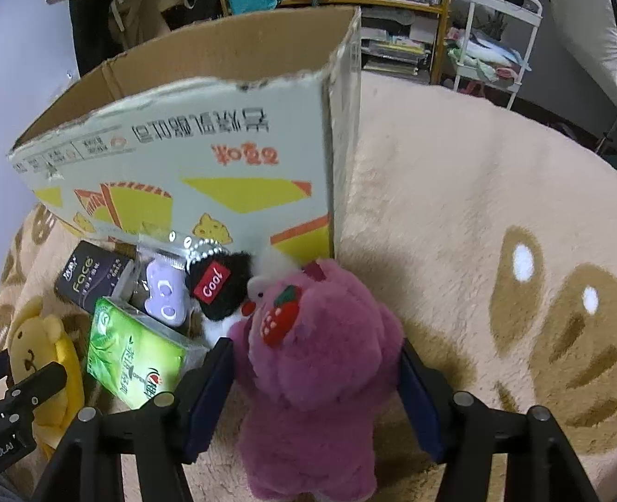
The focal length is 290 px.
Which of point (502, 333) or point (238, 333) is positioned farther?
point (502, 333)

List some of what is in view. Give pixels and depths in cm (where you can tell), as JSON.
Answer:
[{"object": "white cart", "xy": [491, 31]}, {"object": "strawberry", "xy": [320, 379], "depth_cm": 8.1}]

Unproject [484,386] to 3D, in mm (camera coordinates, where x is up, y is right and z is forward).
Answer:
(-76, 101, 127)

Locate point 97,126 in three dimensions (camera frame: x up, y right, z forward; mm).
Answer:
(53, -86, 85)

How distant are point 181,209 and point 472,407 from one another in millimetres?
145

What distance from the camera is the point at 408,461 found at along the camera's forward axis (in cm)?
11.4

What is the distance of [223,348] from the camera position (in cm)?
9.9

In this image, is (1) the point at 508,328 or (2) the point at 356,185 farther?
(2) the point at 356,185

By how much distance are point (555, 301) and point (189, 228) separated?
9.60 inches

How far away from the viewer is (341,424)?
8.5cm

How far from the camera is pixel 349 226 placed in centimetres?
18.6

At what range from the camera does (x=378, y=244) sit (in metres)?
0.178

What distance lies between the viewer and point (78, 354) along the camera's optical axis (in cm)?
15.6

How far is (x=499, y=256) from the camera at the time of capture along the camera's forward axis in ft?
0.540

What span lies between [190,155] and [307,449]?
115 millimetres

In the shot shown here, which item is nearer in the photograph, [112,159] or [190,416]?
[190,416]

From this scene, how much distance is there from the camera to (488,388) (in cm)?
12.6

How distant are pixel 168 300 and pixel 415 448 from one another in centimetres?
16.2
